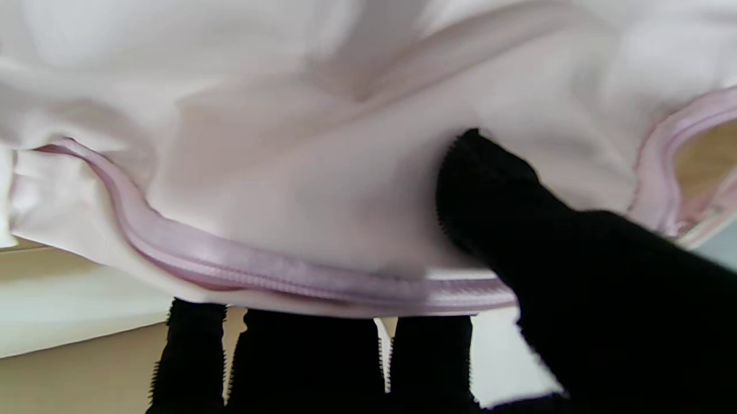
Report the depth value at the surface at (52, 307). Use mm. 222 millimeters from the camera.
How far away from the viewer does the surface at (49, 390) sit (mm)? Estimated at 217 millimeters.
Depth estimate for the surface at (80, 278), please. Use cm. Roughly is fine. 24 centimeters, roughly.
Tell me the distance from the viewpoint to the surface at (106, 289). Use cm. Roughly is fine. About 24 centimeters from the camera.
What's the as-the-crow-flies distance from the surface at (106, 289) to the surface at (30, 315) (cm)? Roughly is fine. Around 4 centimeters, point to point.
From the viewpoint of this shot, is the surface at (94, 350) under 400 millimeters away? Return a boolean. True
